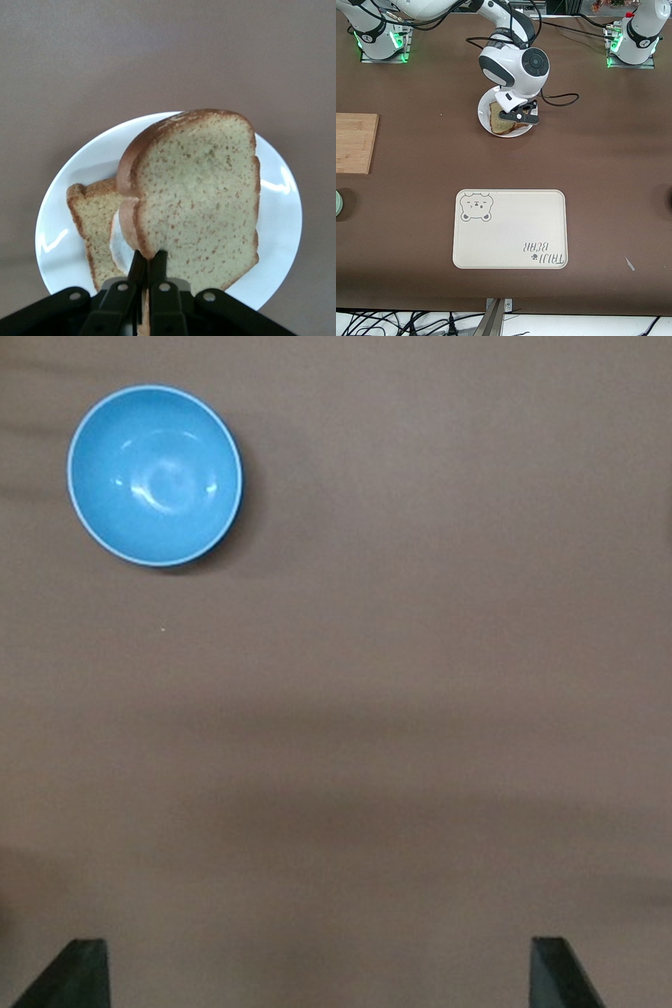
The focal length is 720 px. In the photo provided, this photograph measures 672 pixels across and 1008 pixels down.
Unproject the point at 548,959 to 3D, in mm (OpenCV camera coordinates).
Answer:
(41, 56, 135)

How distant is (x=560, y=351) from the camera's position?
566mm

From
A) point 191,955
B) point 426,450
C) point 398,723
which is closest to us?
point 426,450

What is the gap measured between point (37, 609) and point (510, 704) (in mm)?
418

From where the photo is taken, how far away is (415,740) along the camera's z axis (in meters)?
0.629

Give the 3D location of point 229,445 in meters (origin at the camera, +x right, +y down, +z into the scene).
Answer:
(-0.080, -0.171, 0.545)

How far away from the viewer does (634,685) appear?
2.003 ft

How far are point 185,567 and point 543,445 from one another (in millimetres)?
315

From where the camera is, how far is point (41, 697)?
63.9 centimetres

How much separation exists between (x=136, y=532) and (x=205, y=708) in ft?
0.525

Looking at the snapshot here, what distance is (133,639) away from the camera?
62.5cm

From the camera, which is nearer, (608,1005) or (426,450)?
(426,450)

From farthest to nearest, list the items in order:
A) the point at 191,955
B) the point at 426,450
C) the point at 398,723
the point at 191,955 → the point at 398,723 → the point at 426,450

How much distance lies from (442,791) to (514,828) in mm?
75

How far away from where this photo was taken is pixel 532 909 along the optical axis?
652 mm

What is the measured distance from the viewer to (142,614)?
62.1cm

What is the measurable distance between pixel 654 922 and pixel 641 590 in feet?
1.019

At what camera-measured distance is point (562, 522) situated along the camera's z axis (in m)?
0.589

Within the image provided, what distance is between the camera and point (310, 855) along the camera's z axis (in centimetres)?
65.3

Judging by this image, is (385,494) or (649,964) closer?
(385,494)

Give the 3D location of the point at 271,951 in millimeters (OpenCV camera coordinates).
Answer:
(-61, 265, 673)

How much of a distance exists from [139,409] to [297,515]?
0.146 meters

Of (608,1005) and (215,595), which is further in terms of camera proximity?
(608,1005)
